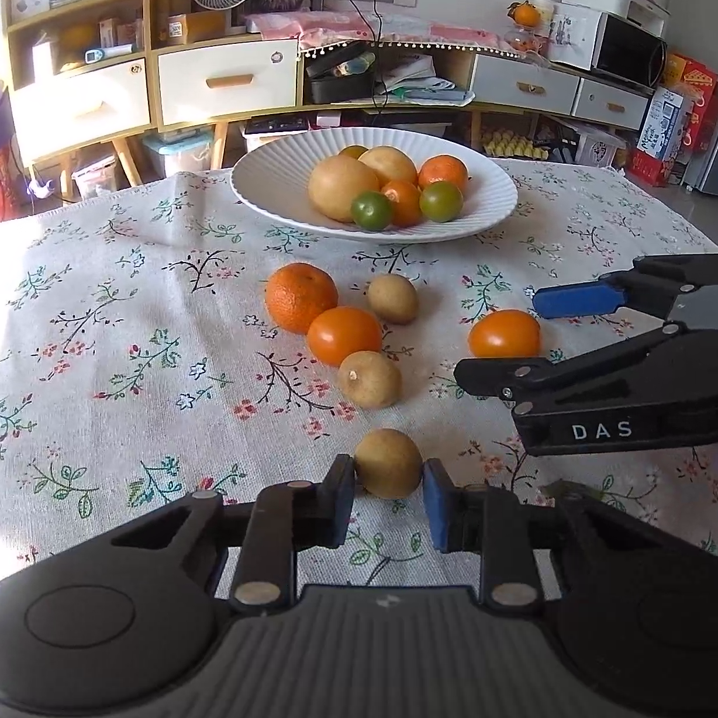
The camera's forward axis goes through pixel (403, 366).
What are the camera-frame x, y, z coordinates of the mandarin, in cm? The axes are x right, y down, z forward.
(-4.1, -3.3, 20.6)
